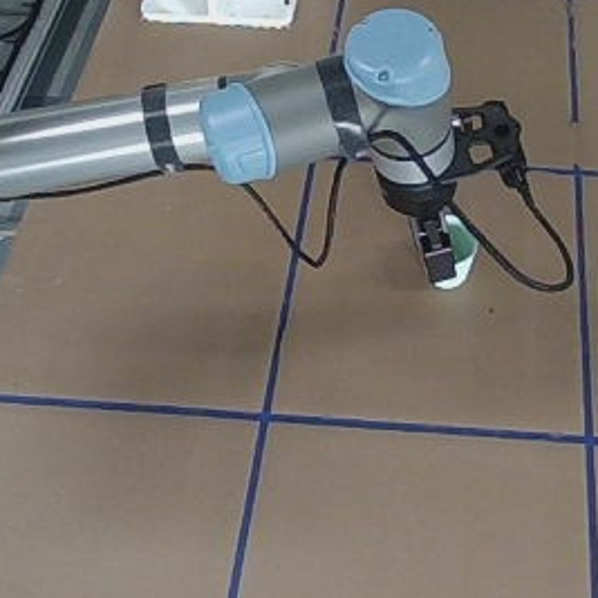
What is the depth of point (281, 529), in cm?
94.7
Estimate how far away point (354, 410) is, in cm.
102.7
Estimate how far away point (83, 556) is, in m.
0.931
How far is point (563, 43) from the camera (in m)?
1.391
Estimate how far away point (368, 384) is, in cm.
104.9
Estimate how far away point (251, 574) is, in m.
0.920
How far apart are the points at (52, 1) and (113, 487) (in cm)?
190.9
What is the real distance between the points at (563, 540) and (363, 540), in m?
0.226
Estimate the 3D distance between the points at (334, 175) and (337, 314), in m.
0.225
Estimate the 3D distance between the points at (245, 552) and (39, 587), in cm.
22.6
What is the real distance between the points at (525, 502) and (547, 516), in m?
0.029
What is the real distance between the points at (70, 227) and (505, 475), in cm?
69.4
